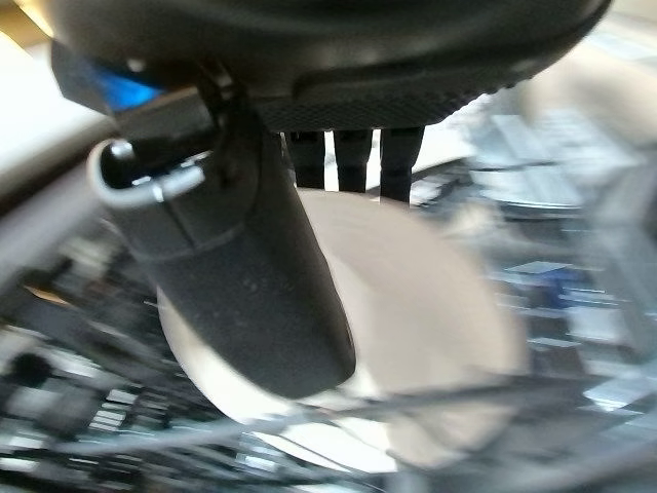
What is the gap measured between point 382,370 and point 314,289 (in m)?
0.067

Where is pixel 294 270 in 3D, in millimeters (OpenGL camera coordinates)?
(-7, -3, -67)

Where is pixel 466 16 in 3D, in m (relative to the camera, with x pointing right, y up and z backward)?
(0.019, 0.032, -0.041)

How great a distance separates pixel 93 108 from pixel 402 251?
0.091 metres

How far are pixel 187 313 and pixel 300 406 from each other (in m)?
0.087

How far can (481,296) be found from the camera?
0.353 ft

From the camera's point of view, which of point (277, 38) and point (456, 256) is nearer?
point (277, 38)

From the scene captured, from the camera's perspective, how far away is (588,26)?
0.047 m

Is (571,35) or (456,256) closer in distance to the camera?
(571,35)

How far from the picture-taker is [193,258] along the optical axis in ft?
0.191

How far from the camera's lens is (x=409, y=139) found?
11.5 cm

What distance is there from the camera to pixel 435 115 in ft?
0.240

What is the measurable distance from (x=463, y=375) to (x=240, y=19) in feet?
0.397

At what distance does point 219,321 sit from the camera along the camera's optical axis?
6.9 centimetres

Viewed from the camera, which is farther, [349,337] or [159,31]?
[349,337]

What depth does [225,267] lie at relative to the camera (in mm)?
60

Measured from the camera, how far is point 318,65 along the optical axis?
0.159 ft

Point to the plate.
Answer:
(431, 309)
